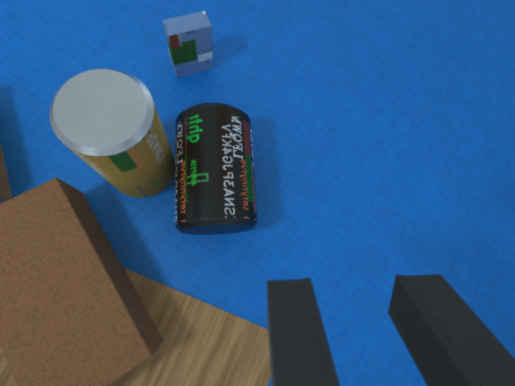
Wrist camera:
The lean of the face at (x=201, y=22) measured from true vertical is 89°.
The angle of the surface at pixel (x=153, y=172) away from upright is 0°.
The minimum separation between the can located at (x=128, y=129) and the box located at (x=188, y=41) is 0.082 m.
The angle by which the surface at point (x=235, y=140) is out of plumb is 61°.
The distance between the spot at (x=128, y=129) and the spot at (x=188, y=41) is 0.154 m.
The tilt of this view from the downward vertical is 17°.
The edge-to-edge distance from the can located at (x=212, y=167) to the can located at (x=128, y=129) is 0.004 m.
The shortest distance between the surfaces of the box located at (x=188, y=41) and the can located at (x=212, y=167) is 0.074 m.
